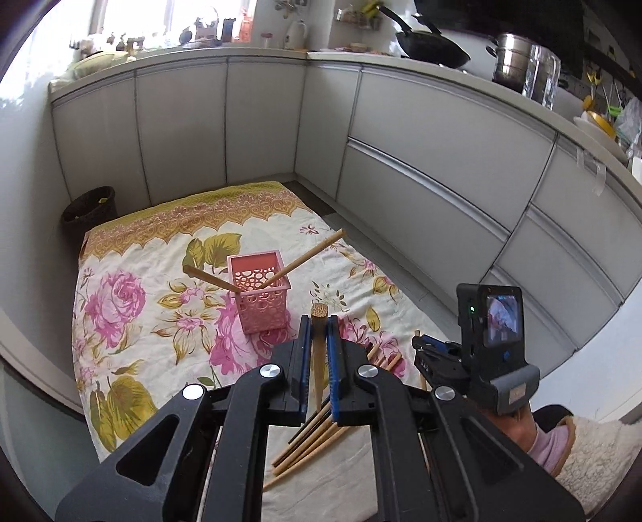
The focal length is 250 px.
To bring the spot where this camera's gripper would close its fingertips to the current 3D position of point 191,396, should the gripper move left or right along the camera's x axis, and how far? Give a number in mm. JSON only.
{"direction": "left", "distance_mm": 38}

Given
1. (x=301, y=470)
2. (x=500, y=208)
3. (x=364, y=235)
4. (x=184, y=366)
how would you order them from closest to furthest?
1. (x=301, y=470)
2. (x=184, y=366)
3. (x=500, y=208)
4. (x=364, y=235)

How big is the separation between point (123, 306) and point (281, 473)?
37.6cm

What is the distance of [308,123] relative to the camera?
1109 millimetres

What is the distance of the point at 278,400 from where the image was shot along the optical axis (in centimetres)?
6.6

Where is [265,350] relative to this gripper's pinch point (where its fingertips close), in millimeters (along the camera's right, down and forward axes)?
(-83, 96, 214)

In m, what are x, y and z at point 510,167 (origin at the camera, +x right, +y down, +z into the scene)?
(0.509, -0.255, 0.481)

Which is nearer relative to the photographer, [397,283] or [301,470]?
[301,470]

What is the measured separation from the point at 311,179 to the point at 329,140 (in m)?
0.263

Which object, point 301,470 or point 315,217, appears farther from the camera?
point 315,217

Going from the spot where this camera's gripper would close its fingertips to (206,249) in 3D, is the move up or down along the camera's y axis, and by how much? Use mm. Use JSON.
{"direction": "up", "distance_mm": 63}

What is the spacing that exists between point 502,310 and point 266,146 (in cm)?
125.2

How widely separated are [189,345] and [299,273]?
24.2 cm

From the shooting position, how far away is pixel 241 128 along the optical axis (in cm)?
100.7

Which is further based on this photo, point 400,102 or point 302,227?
point 400,102

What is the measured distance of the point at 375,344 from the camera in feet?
1.234

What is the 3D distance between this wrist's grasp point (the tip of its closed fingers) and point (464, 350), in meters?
0.136

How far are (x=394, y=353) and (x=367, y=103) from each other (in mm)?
861

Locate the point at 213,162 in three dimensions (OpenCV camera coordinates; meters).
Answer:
(-0.515, -0.480, 1.034)

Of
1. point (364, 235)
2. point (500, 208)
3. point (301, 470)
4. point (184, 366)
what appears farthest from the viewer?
point (364, 235)

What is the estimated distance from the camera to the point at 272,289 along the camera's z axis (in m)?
0.307

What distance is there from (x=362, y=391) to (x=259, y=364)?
0.966 feet

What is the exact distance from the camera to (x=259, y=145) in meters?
1.127

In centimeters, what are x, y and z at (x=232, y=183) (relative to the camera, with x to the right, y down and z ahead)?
(-45.9, -41.2, 118.6)

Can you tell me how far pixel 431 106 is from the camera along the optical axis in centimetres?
60.2

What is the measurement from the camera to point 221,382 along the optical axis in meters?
0.294

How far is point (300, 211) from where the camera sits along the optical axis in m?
0.622
